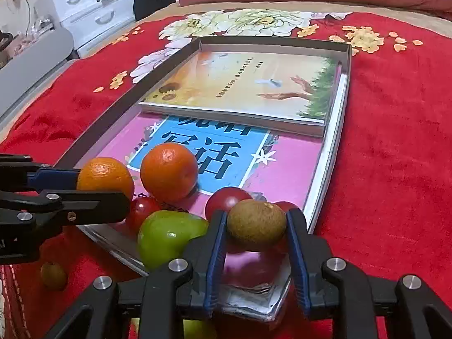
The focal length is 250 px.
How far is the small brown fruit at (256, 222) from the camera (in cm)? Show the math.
Physical size ≈ 2.3 cm
Edges: (256, 200), (256, 250)
Apparent size = 250 - 200 = 50 px
Distance from the camera = focal length × physical size / apparent size = 250 × 2.3 / 50 = 11.5 cm
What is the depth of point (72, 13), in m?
0.944
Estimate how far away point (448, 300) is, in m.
0.097
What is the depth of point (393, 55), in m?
0.280
